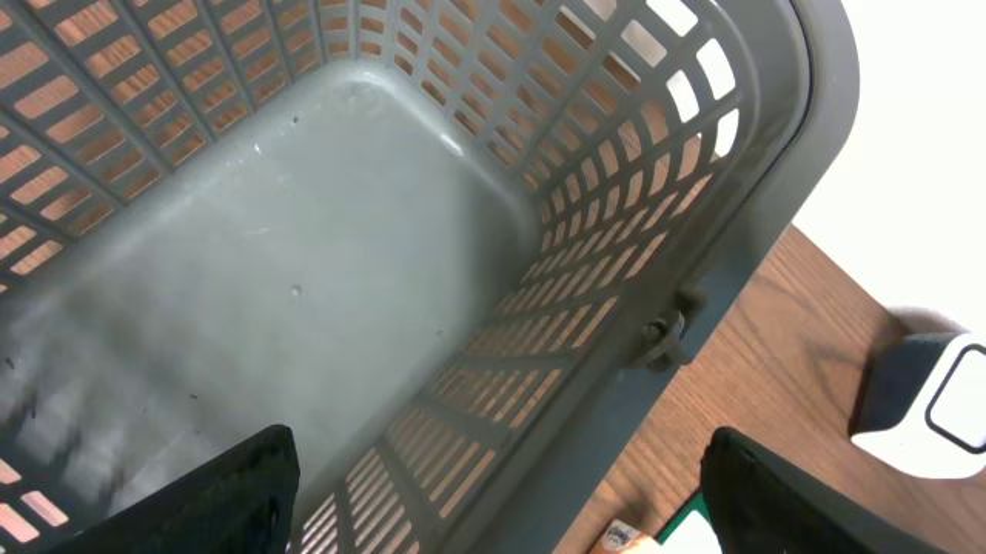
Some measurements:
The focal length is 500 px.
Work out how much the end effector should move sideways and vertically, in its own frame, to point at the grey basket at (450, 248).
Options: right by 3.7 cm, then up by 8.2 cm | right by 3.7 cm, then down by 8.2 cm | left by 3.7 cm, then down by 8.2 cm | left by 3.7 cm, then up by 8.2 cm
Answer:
left by 3.7 cm, then down by 8.2 cm
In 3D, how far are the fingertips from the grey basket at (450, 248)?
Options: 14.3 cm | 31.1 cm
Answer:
31.1 cm
